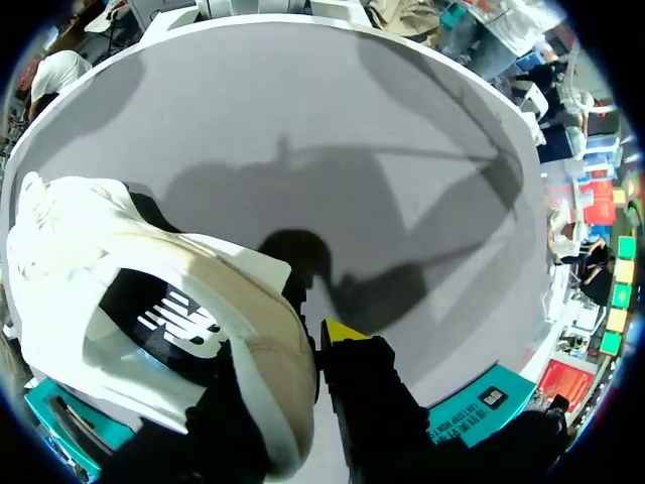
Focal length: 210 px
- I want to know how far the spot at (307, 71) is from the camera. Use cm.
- 18.6 cm.
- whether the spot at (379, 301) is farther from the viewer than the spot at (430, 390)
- No.
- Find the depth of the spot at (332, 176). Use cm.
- 19.7 cm.
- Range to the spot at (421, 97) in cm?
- 21.8 cm.
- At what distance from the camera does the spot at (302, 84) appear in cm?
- 18.6 cm.
